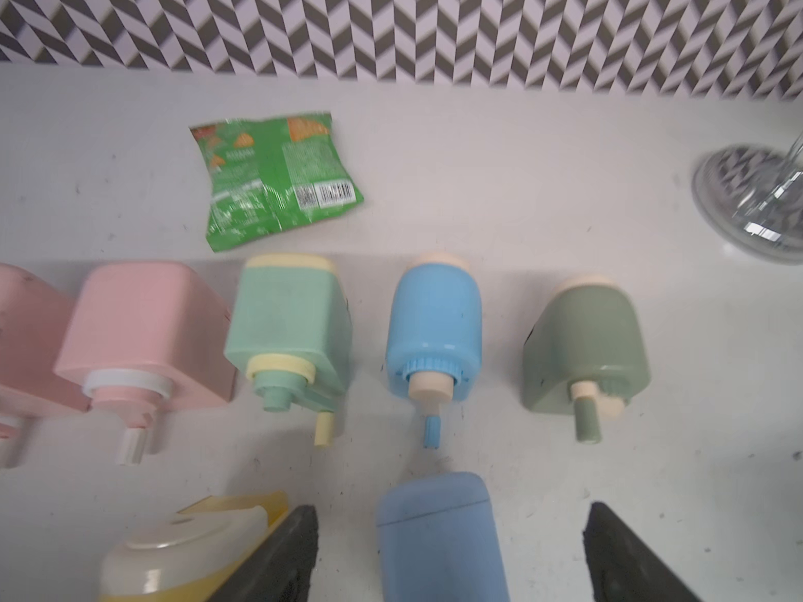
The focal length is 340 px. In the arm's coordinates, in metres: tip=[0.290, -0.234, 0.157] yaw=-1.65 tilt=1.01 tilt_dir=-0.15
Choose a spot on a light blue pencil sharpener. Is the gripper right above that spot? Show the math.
Light blue pencil sharpener: pixel (435, 316)
Going straight down, the gripper lands at: (414, 520)
Offset right in the picture ≈ 0.009 m
Offset up in the picture ≈ 0.091 m
Picture right, in the arm's axes = (cos(yaw), sin(yaw)) = (cos(-1.65), sin(-1.65)) = (-0.079, -0.997)
Picture up, in the arm's axes = (-sin(yaw), cos(yaw)) = (0.997, -0.079)
Move = offset right × picture right + offset up × picture up = 0.009 × (-0.079, -0.997) + 0.091 × (0.997, -0.079) = (0.090, -0.016) m
Goal = tip + move = (0.290, -0.234) + (0.090, -0.016) = (0.380, -0.250) m
Length of the move = √(0.090² + (-0.016)²) = 0.091 m
Lined up (within 0.02 m)? 0.091 ≥ 0.02, so no
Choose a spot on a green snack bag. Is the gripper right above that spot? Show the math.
Green snack bag: pixel (281, 183)
Going straight down, the gripper lands at: (414, 520)
Offset right in the picture ≈ -0.114 m
Offset up in the picture ≈ 0.231 m
Picture right, in the arm's axes = (cos(yaw), sin(yaw)) = (cos(-1.65), sin(-1.65)) = (-0.079, -0.997)
Picture up, in the arm's axes = (-sin(yaw), cos(yaw)) = (0.997, -0.079)
Move = offset right × picture right + offset up × picture up = -0.114 × (-0.079, -0.997) + 0.231 × (0.997, -0.079) = (0.239, 0.095) m
Goal = tip + move = (0.290, -0.234) + (0.239, 0.095) = (0.529, -0.139) m
Length of the move = √(0.239² + 0.095²) = 0.257 m
Lined up (within 0.02 m)? 0.257 ≥ 0.02, so no
